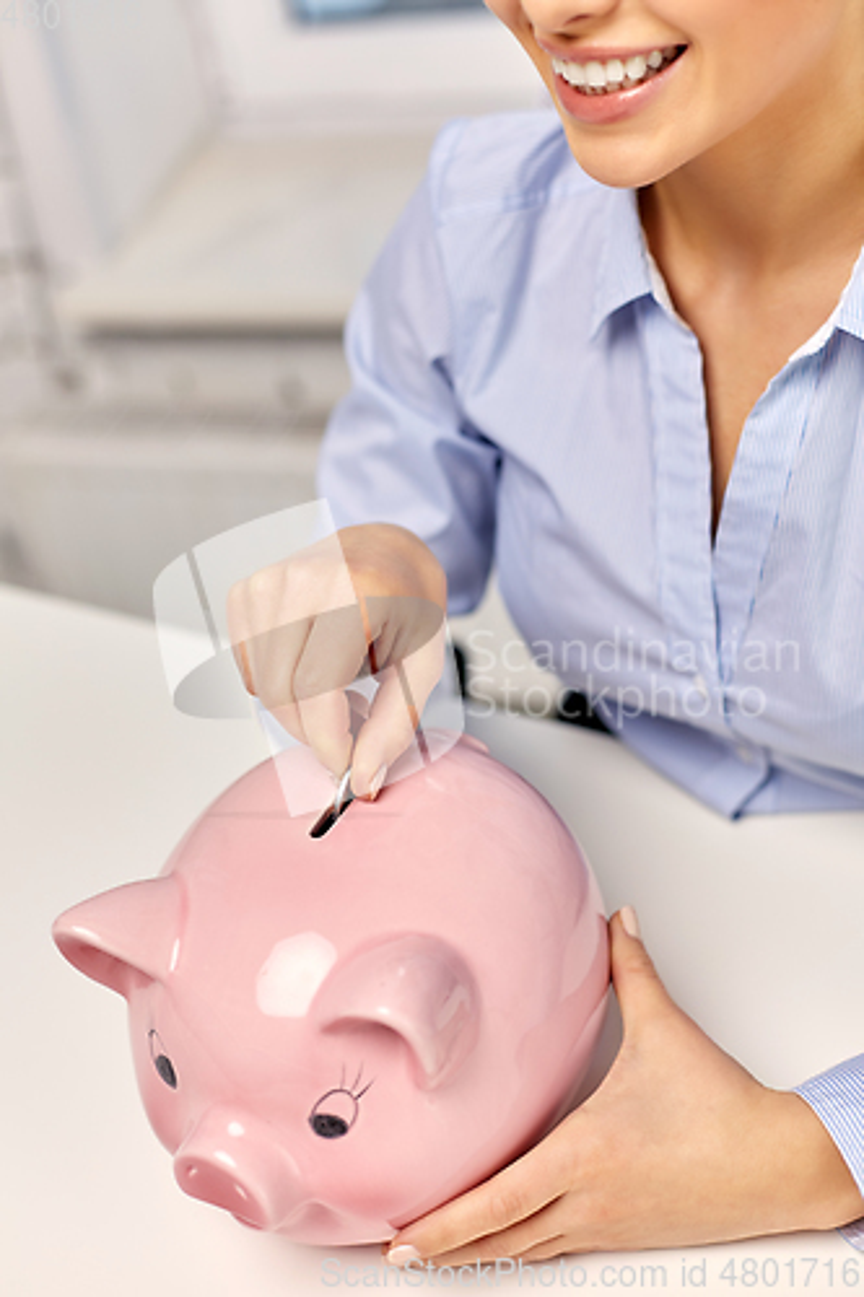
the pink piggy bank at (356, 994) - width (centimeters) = 20.0
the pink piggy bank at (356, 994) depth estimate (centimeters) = 74.7
